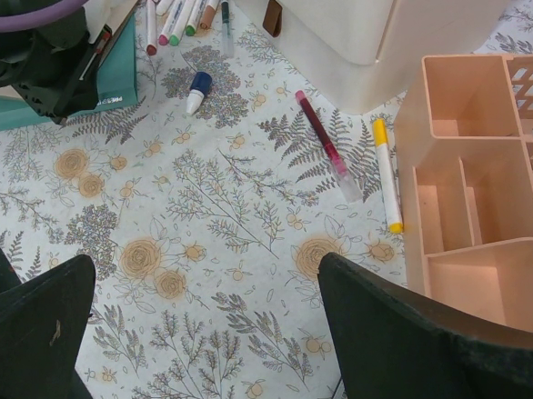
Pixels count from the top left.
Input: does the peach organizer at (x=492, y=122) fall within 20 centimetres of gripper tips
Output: no
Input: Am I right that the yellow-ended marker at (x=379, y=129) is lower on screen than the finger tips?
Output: no
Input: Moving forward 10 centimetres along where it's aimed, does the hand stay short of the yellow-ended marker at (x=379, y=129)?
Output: yes
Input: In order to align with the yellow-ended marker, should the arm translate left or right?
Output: right
